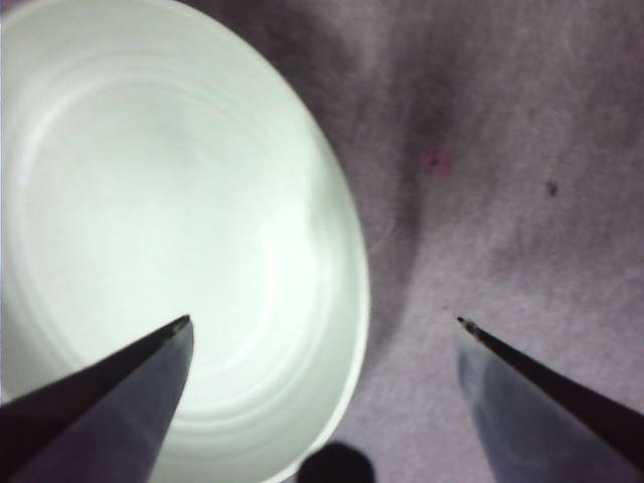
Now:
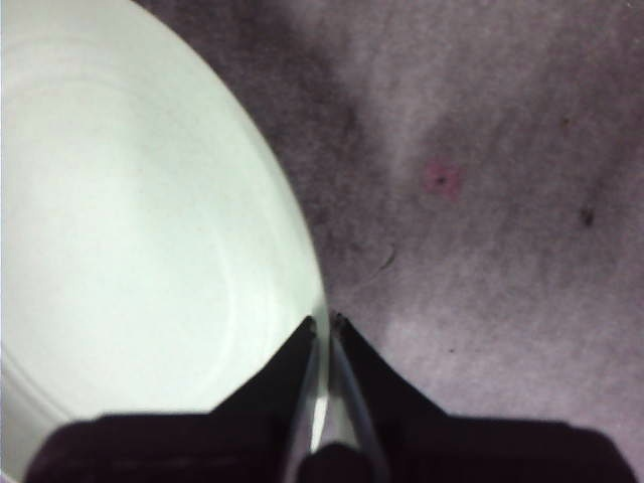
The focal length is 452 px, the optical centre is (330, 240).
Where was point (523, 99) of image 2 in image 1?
[499, 94]
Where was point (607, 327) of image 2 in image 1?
[571, 281]
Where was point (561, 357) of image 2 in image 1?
[536, 309]
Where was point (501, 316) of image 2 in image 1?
[485, 275]
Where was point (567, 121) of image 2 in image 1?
[533, 111]
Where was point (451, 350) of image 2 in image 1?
[444, 307]
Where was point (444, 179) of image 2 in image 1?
[437, 161]
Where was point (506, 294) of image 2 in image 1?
[489, 256]
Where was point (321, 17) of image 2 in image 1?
[337, 31]
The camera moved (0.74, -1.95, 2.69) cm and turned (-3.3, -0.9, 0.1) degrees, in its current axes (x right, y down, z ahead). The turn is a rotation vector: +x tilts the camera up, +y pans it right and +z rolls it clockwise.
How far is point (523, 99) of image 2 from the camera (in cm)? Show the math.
Same point in image 1: (499, 94)
Lens distortion: small
Corrected for the turn = (499, 94) rotated by (3.3, 0.9, -0.1) degrees = (510, 63)
Disparity in y = 63 - 99 = -36 px
Pixels from centre = 63 - 240 = -177 px
Depth = (focal length · move down - pixels from centre · move ahead) / disparity = (452 · (-1.95) - (-177) · 2.69) / (-36) = (-881.4 - (-476.13)) / (-36) = -405.27 / (-36) = 11.3 cm
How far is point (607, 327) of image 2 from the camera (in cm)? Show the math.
Same point in image 1: (571, 281)
Lens distortion: small
Corrected for the turn = (571, 281) rotated by (3.3, 0.9, -0.1) degrees = (579, 255)
Disparity in y = 255 - 327 = -72 px
Pixels from centre = 255 - 240 = 15 px
Depth = (focal length · move down - pixels from centre · move ahead) / disparity = (452 · (-1.95) - 15 · 2.69) / (-72) = (-881.4 - 40.35) / (-72) = -921.75 / (-72) = 12.8 cm
